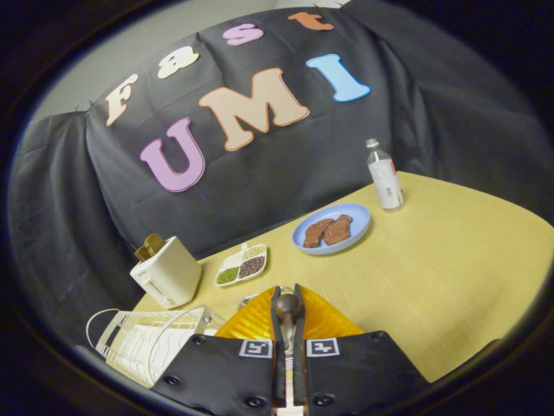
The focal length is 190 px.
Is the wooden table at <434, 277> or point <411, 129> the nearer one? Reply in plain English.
The wooden table at <434, 277> is nearer the lens.

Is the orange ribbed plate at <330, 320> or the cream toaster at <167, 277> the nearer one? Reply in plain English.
The orange ribbed plate is nearer the lens.

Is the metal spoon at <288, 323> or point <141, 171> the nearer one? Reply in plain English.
The metal spoon at <288, 323> is nearer the lens.

